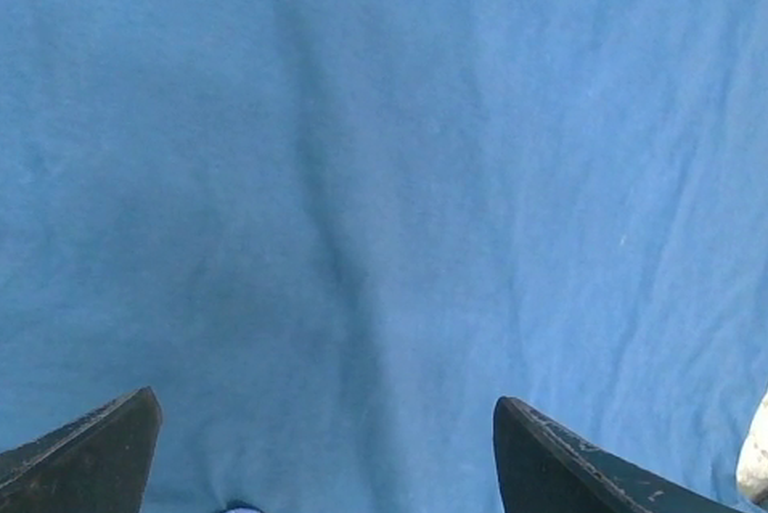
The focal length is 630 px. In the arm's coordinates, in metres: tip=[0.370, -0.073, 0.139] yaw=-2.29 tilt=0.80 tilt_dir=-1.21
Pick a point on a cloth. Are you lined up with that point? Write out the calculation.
Cloth: at (338, 195)
Where the gripper would land, going straight down: (206, 323)
Offset right in the picture: about 0.055 m
Offset up in the picture: about 0.052 m
Picture right, in the arm's axes = (cos(yaw), sin(yaw)) = (cos(-2.29), sin(-2.29)) = (-0.659, -0.752)
Picture up, in the arm's axes = (-sin(yaw), cos(yaw)) = (0.752, -0.659)
Move = offset right * picture right + offset up * picture up = 0.055 * (-0.659, -0.752) + 0.052 * (0.752, -0.659) = (0.003, -0.076) m
New position = tip + move = (0.370, -0.073) + (0.003, -0.076) = (0.373, -0.149) m
Distance to move = sqrt(0.003^2 + (-0.076)^2) = 0.076 m
Lined up (within 0.02 m)? 0.076 >= 0.02, so no
